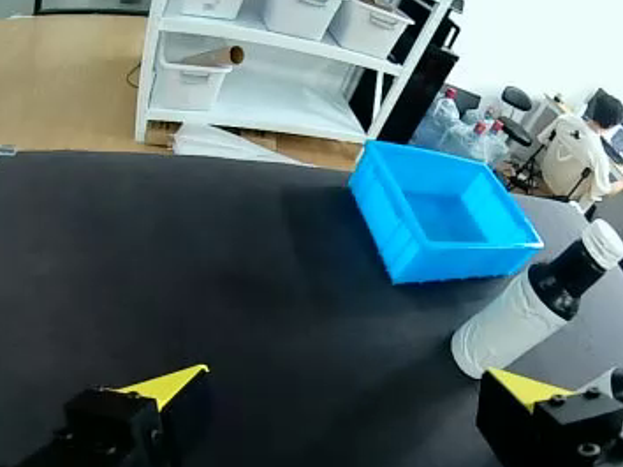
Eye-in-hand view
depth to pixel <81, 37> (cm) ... 198
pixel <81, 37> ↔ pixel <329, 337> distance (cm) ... 277
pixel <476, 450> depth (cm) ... 28
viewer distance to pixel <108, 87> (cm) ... 171
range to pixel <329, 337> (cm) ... 32
